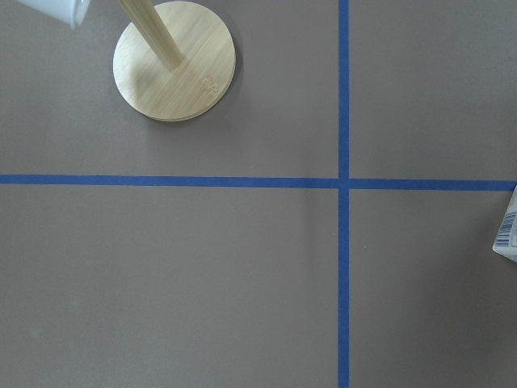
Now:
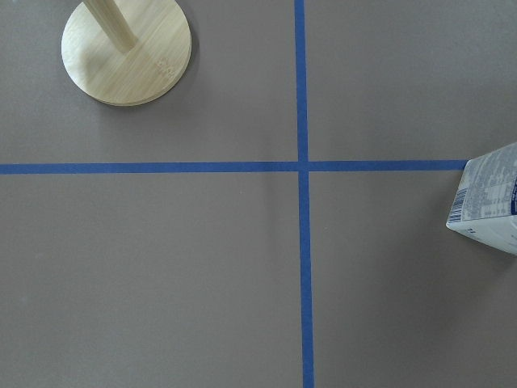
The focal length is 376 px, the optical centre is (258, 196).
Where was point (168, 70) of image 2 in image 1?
[212, 87]
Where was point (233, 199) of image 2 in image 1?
[272, 214]
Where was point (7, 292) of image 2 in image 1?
[60, 295]
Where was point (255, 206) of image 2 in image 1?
[294, 222]
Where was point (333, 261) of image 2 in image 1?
[371, 280]
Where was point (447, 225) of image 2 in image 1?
[494, 248]
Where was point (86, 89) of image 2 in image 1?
[135, 105]
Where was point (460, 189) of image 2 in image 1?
[509, 212]
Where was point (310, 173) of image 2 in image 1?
[351, 190]
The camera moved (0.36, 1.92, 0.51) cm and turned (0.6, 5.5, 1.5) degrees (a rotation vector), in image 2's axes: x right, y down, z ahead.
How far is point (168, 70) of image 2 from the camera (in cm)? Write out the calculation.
In image 1: (212, 87)
Lens distortion: small
Without the rotation = (212, 87) rotated by (-0.6, -5.5, -1.5) degrees = (172, 91)
Disparity in y = 91 - 70 = 21 px
Pixels from centre = 91 - 196 = -105 px
Depth = (focal length * move down - pixels from centre * move ahead) / disparity = (376 * 1.92 - (-105) * 0.51) / 21 = (721.92 - (-53.55)) / 21 = 775.47 / 21 = 36.9 cm
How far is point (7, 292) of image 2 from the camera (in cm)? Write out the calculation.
In image 1: (60, 295)
Lens distortion: small
Without the rotation = (60, 295) rotated by (-0.6, -5.5, -1.5) degrees = (14, 311)
Disparity in y = 311 - 292 = 19 px
Pixels from centre = 311 - 196 = 115 px
Depth = (focal length * move down - pixels from centre * move ahead) / disparity = (376 * 1.92 - 115 * 0.51) / 19 = (721.92 - 58.65) / 19 = 663.27 / 19 = 34.9 cm
